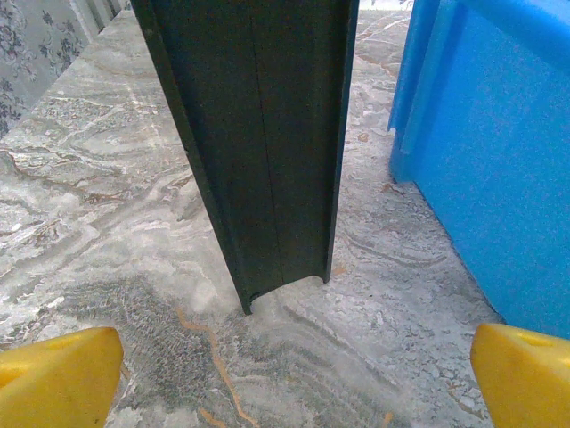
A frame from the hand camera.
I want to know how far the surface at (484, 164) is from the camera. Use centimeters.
13.8
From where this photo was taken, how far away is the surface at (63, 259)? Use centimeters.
18.5
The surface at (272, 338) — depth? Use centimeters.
15.5
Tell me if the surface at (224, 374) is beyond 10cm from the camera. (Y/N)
Y
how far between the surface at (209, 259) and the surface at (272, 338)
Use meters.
0.053
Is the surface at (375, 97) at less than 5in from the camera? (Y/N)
N
